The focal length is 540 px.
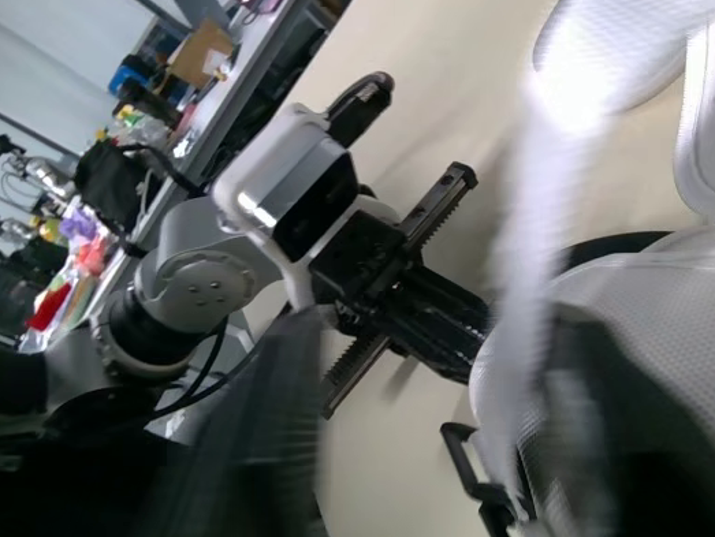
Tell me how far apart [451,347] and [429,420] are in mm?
54

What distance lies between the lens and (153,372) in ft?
1.103

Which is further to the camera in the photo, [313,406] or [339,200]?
[339,200]

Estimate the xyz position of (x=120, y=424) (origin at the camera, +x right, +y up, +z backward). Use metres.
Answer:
(-0.154, -0.101, -0.353)

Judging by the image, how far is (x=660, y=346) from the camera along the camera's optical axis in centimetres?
10.4

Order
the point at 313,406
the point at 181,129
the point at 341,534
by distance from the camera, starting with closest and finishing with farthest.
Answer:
the point at 313,406 < the point at 341,534 < the point at 181,129

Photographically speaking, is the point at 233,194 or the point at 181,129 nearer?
the point at 233,194

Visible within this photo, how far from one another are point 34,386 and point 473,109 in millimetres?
317

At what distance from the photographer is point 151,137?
140.3cm

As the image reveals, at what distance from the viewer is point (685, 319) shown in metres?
0.106

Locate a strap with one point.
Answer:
(529,256)

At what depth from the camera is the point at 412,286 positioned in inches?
8.61

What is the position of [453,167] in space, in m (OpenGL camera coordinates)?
(0.040, 0.043, -0.223)

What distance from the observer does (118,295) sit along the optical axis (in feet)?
1.070

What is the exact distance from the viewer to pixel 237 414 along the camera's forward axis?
0.072m

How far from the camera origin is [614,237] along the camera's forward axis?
0.203 metres

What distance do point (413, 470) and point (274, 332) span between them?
0.553ft

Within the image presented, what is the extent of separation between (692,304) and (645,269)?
0.048ft
